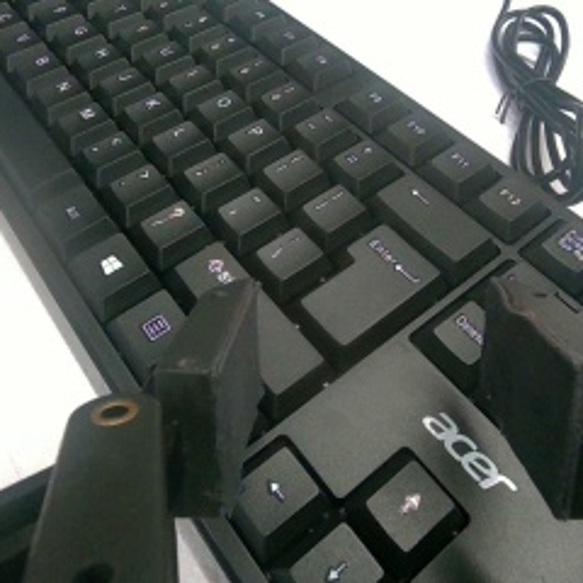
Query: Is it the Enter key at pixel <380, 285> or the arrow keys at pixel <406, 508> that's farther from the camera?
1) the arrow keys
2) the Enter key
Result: 2
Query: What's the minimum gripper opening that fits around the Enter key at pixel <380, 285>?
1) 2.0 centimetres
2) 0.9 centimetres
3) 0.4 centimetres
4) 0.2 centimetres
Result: 1
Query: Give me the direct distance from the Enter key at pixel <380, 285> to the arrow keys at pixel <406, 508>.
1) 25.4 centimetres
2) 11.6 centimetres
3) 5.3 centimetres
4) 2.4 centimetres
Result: 3
